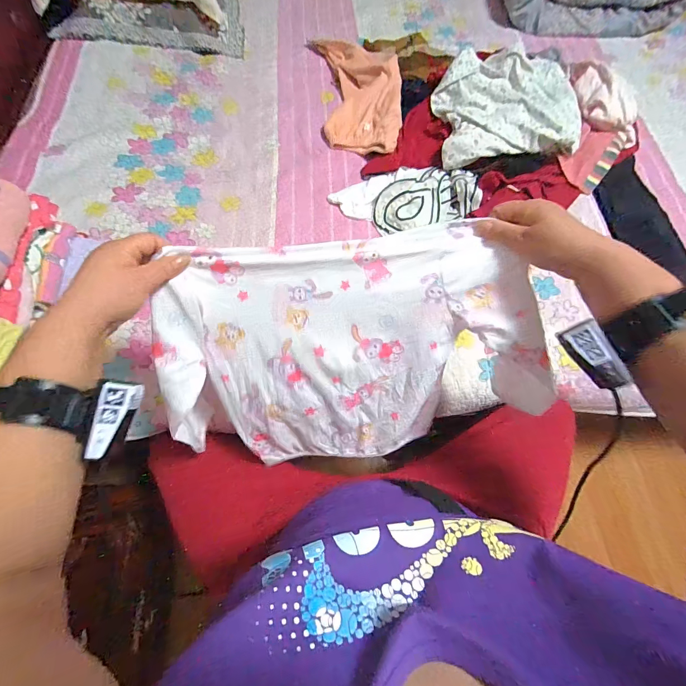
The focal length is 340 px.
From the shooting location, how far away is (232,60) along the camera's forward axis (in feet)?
3.02

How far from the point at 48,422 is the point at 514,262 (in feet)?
1.56

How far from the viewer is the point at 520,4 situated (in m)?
0.93

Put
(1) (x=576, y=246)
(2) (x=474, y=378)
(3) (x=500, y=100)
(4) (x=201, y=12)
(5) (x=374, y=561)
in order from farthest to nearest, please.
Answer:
(4) (x=201, y=12)
(3) (x=500, y=100)
(2) (x=474, y=378)
(1) (x=576, y=246)
(5) (x=374, y=561)

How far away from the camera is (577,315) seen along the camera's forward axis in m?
0.38

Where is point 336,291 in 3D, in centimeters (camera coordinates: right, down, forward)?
(-0.8, -6.2, 40.4)

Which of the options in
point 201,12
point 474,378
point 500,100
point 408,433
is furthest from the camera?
point 201,12

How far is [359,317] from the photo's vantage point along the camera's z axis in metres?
0.42

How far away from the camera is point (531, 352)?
43.3 centimetres

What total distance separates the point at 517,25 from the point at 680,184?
62.9 cm

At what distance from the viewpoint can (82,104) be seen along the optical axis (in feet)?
2.71

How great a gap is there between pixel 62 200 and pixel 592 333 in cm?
95.7

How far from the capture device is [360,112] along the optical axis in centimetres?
83.0

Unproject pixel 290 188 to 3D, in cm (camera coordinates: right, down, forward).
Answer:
(-12.0, -35.4, 77.2)

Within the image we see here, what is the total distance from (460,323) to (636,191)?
720mm

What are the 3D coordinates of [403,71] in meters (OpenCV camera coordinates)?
(0.144, -0.653, 0.811)

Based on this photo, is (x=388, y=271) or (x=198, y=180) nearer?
(x=388, y=271)

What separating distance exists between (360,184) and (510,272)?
0.51 m

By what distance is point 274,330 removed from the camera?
419 millimetres

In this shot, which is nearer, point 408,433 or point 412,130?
point 408,433

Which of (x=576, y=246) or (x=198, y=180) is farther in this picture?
(x=198, y=180)

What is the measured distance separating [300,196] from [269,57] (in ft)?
1.61

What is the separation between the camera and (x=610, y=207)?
0.80m
